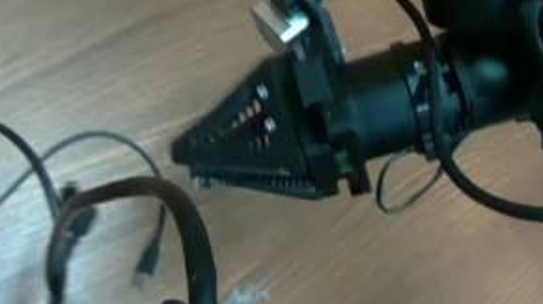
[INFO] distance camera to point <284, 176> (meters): 0.338
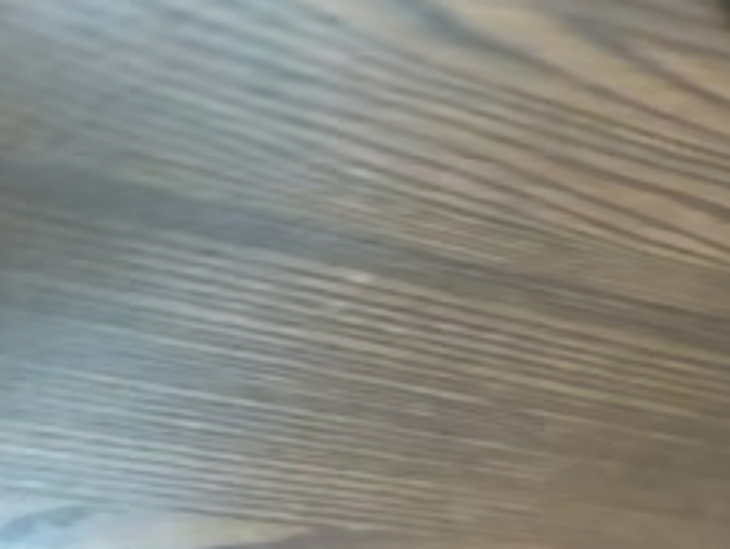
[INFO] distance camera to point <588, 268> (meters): 0.324
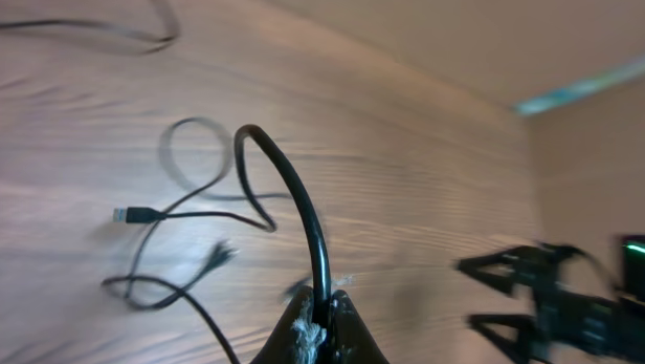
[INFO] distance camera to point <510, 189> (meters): 0.887
